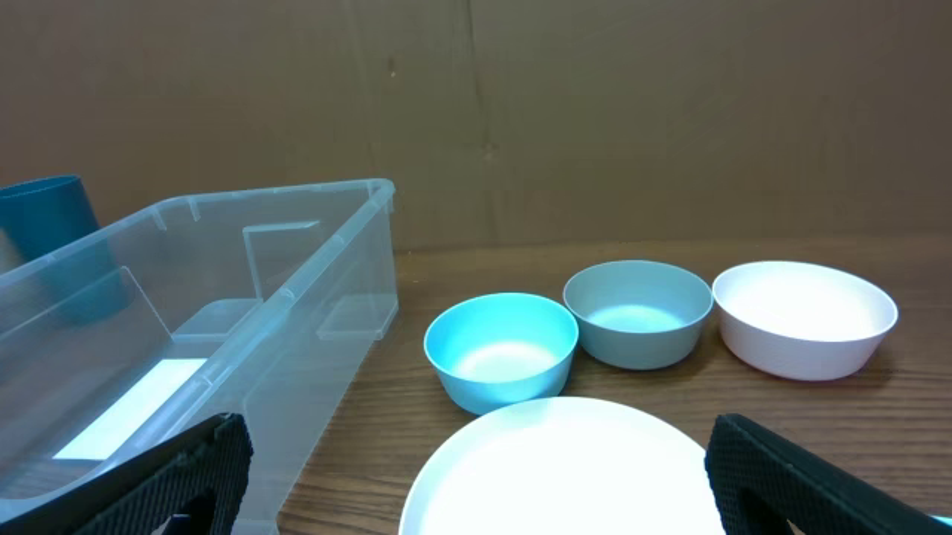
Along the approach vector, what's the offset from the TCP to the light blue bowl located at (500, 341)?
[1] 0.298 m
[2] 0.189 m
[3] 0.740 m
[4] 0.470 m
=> [1] 0.298 m
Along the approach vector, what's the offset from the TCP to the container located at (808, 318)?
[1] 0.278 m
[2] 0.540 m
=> [1] 0.278 m
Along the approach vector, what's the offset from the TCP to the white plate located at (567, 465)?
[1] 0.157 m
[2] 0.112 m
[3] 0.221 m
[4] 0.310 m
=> [1] 0.157 m
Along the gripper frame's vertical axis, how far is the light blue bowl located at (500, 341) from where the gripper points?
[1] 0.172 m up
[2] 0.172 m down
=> [2] 0.172 m down
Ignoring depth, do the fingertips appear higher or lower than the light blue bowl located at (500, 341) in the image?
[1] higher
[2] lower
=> [2] lower
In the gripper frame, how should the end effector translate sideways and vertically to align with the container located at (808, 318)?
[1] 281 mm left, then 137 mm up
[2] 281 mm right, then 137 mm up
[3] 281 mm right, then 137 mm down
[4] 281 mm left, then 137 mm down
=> [3] 281 mm right, then 137 mm down
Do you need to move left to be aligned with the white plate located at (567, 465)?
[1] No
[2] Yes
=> [1] No
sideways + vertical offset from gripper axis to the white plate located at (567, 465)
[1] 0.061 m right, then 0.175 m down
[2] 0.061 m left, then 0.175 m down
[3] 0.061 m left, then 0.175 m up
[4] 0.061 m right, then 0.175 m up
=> [1] 0.061 m right, then 0.175 m down
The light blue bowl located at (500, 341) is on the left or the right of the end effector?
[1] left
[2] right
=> [2] right
